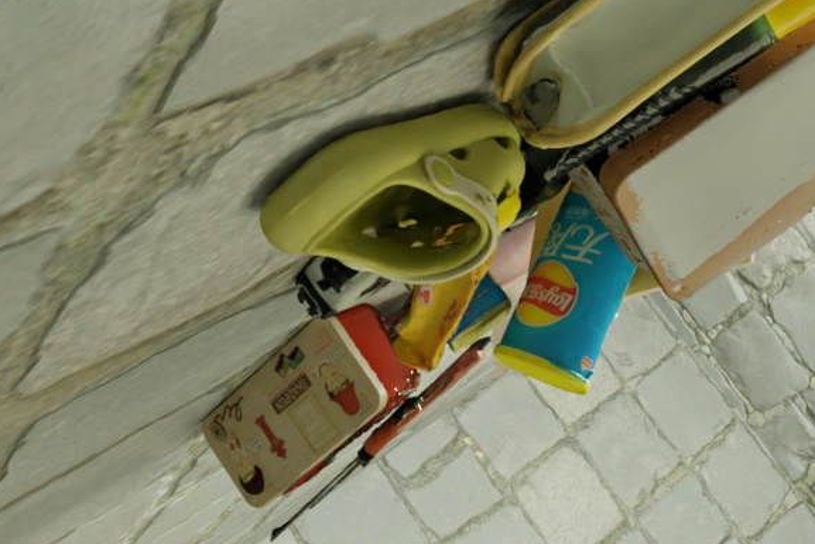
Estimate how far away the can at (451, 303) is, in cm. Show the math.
Endpoints: (394, 348), (491, 277)
Physical size ≈ 8.7 cm
Size in pixels = √((491 - 394)² + (348 - 277)²) = 120 px
Focal length ≈ 1300 px
Distance = focal length · physical size / size in pixels = 1300 · 8.7 / 120 = 94.2 cm
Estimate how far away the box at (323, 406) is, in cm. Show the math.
Endpoints: (223, 469), (387, 335)
Physical size ≈ 16.5 cm
Size in pixels = √((387 - 223)² + (469 - 335)²) = 212 px
Distance = focal length · physical size / size in pixels = 1300 · 16.5 / 212 = 101.2 cm
